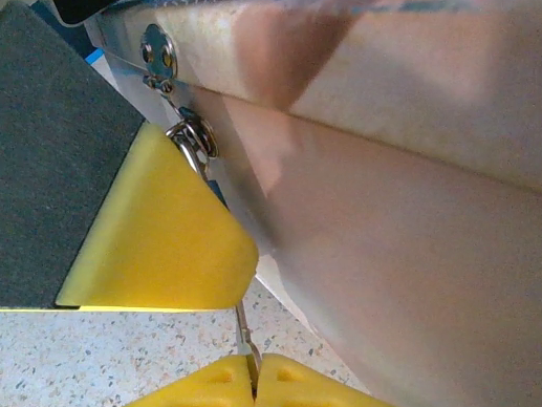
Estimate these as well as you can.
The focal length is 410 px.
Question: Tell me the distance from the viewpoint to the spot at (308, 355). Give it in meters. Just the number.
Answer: 0.170

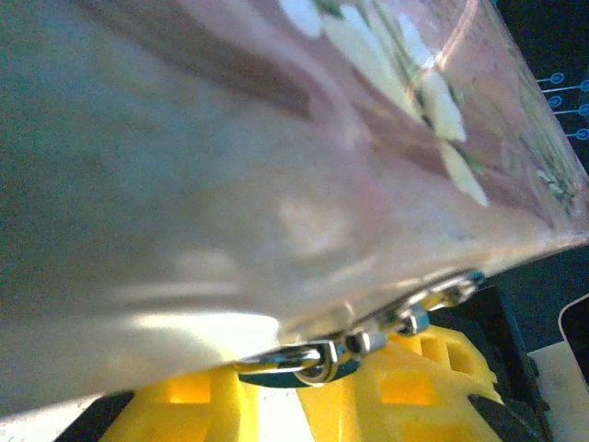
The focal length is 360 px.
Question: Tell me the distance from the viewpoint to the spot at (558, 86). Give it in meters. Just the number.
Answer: 0.567

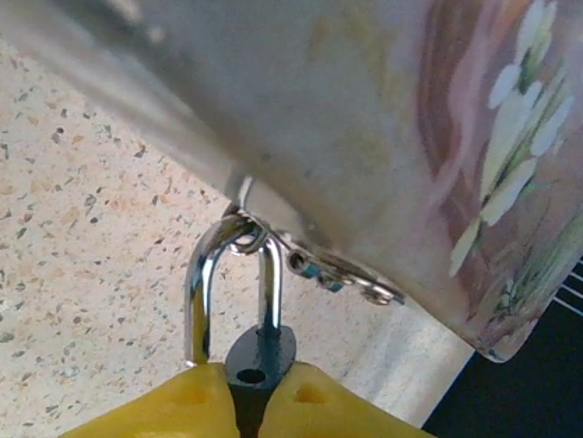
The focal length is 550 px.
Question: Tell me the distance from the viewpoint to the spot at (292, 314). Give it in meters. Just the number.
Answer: 0.250

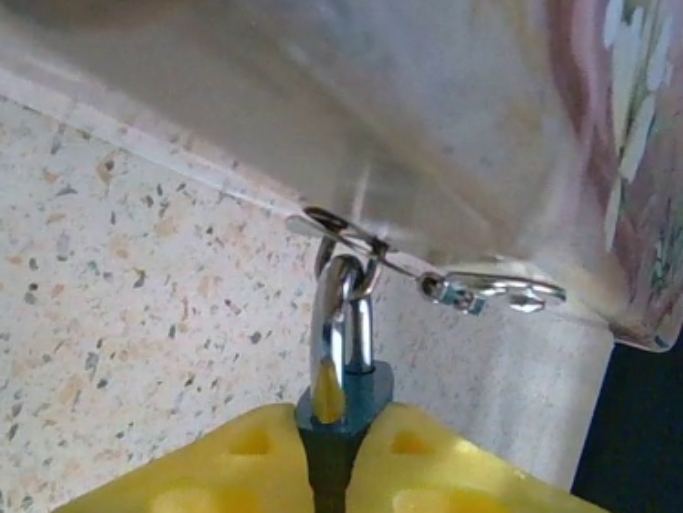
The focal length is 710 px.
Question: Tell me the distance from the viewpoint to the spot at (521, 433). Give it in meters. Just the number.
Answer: 0.445

